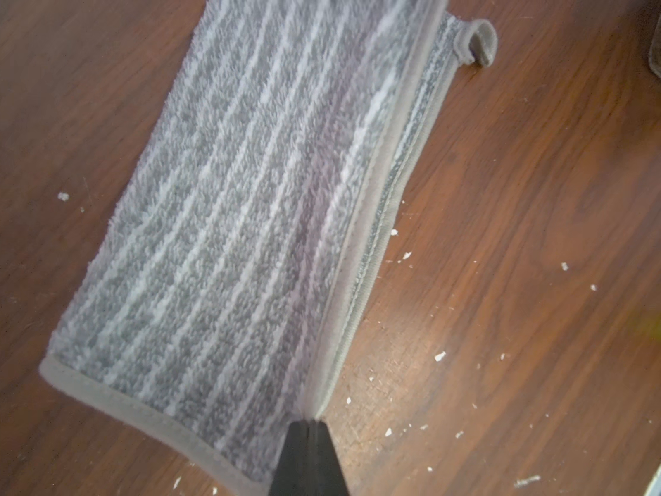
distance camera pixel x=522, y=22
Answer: 21.2 cm
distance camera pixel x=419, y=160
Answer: 18.1 cm
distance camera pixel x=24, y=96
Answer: 13.7 cm
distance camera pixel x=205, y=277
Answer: 13.6 cm
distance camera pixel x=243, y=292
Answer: 13.9 cm
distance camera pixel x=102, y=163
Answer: 14.1 cm
